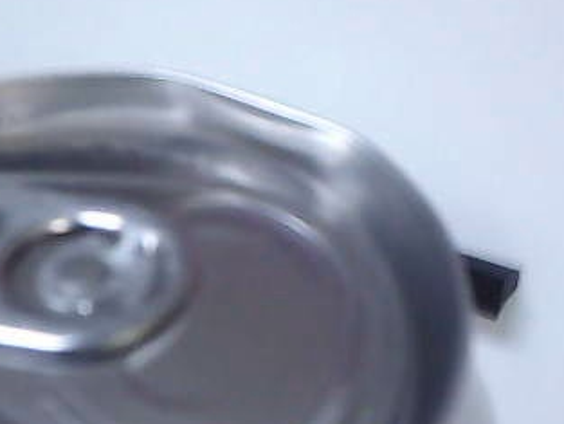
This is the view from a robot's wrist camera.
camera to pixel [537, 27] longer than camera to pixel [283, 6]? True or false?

false

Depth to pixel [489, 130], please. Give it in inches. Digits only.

8.5

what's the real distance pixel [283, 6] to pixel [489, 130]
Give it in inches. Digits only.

2.7

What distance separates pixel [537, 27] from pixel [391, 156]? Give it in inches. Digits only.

2.0

